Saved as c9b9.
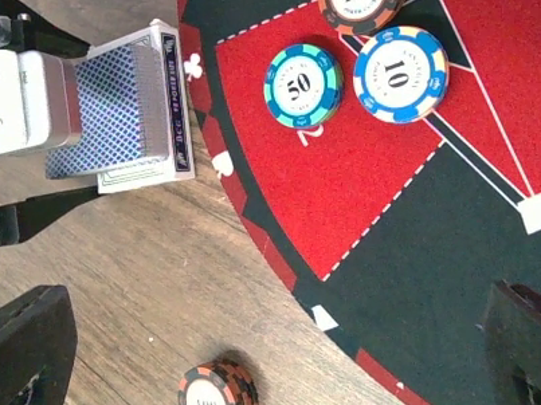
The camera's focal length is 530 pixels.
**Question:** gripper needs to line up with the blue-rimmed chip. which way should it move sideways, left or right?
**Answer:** Right.

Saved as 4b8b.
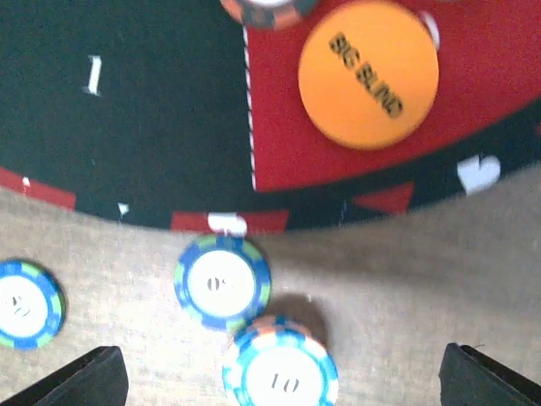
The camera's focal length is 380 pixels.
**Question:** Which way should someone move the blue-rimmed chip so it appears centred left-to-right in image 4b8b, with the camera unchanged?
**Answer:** Right.

